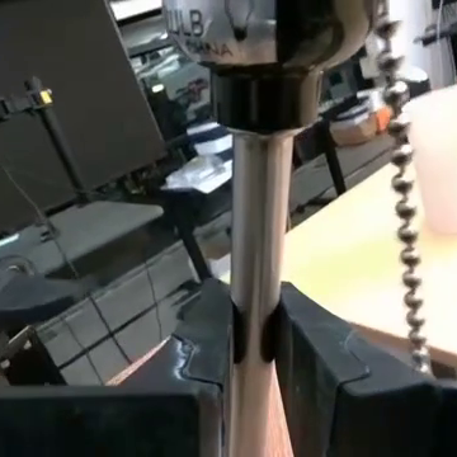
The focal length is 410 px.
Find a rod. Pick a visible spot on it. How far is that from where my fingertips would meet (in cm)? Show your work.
Where the fingertips would meet: pixel (255, 300), depth ≈ 10.9 cm
Rod: pixel (262, 164), depth ≈ 8.1 cm
Ahead = object depth − fingertip depth = 8.1 − 10.9 = -2.8 cm
Right of the fingertips ≈ -0.1 cm
Down from the fingertips ≈ -3.1 cm
Straight-line distance = √(ahead² + right² + down²) = √((-2.8)² + (-0.1)² + (-3.1)²) = 4.2 cm
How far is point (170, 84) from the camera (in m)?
3.16
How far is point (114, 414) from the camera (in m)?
0.04
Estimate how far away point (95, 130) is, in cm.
261.2
